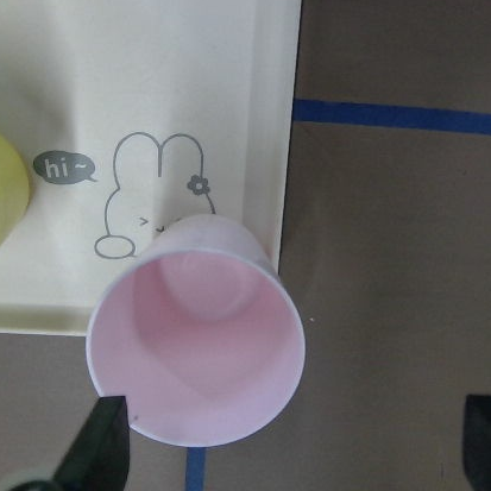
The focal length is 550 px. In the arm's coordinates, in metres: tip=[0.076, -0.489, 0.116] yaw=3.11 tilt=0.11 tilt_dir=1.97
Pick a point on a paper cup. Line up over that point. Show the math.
Paper cup: at (196, 333)
Going straight down, the gripper lands at: (288, 345)
Error right in the picture ≈ -0.039 m
Error up in the picture ≈ -0.026 m (measured parallel to the ground, though from here the point appears above the landing spot)
Picture right, in the arm's axes = (cos(yaw), sin(yaw)) = (cos(3.11), sin(3.11)) = (-1.000, 0.032)
Picture up, in the arm's axes = (-sin(yaw), cos(yaw)) = (-0.032, -1.000)
Move = error right × picture right + error up × picture up = -0.039 × (-1.000, 0.032) + (-0.026) × (-0.032, -1.000) = (0.040, 0.025) m
New position = tip + move = (0.076, -0.489) + (0.040, 0.025) = (0.116, -0.464) m
Distance to move = √(0.040² + 0.025²) = 0.047 m
Lined up to begin with (within 0.02 m)? 0.047 ≥ 0.02, so no
